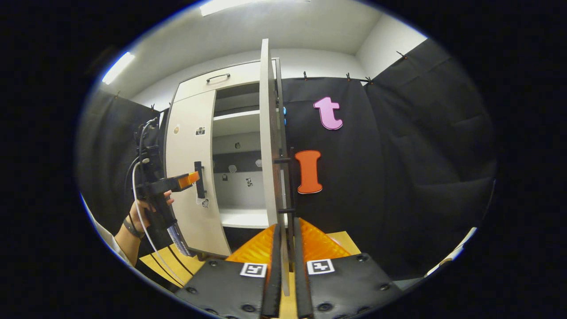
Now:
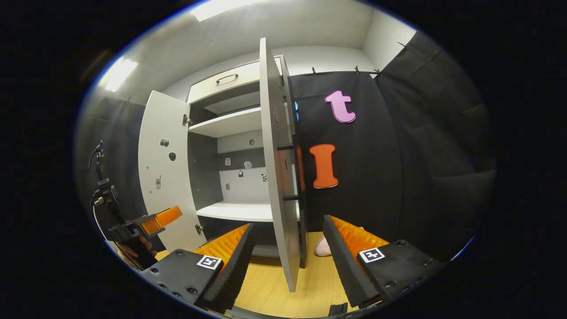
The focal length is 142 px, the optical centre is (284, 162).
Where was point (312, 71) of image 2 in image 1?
[304, 75]
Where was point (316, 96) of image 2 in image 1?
[304, 101]
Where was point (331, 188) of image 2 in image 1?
[315, 194]
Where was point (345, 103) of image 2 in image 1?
[333, 109]
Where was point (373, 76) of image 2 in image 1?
[363, 84]
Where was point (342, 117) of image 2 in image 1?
[329, 123]
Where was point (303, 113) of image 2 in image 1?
[291, 118]
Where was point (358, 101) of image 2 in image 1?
[346, 108]
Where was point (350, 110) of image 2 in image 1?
[337, 117]
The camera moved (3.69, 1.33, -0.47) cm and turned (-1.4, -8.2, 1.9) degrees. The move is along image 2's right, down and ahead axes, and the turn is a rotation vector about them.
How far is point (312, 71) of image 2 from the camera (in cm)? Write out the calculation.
Match in image 1: (304, 75)
Lens distortion: too large to triangulate
Depth by eye ≈ 105.9 cm
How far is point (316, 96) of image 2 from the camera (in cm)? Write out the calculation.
Match in image 1: (304, 101)
Lens distortion: too large to triangulate
Depth by eye ≈ 100.5 cm
